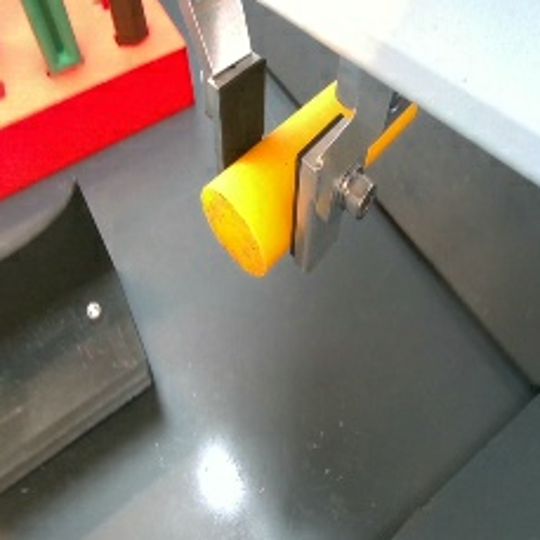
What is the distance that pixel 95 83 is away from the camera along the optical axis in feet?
1.057

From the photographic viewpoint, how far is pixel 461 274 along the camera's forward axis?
26.1cm

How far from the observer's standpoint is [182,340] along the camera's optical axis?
10.19 inches

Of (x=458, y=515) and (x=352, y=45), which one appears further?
(x=458, y=515)

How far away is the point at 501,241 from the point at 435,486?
0.126m

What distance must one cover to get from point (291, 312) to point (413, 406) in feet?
0.305

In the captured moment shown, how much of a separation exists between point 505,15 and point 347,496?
200 mm

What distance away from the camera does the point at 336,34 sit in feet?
0.239

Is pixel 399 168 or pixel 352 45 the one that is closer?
pixel 352 45

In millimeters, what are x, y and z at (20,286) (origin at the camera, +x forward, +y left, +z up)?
(243, 170, -8)

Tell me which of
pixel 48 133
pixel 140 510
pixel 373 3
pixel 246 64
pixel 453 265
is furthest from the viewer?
pixel 48 133

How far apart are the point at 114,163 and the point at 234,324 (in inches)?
7.18

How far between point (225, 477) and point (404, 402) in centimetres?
11.8

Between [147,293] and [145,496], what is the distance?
11.1 centimetres

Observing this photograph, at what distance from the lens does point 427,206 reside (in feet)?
0.912

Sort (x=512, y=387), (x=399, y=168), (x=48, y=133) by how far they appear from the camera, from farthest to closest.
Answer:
(x=48, y=133) > (x=399, y=168) > (x=512, y=387)

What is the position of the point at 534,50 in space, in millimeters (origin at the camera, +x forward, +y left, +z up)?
(54, -38, 24)

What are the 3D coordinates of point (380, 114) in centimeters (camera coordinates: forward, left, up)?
(9.9, -2.9, 3.1)

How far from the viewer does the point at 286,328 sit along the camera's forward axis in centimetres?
26.2

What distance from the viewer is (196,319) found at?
26.6cm

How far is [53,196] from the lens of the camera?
1.081 ft

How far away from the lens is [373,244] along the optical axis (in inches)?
11.59

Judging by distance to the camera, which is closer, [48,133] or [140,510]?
[140,510]
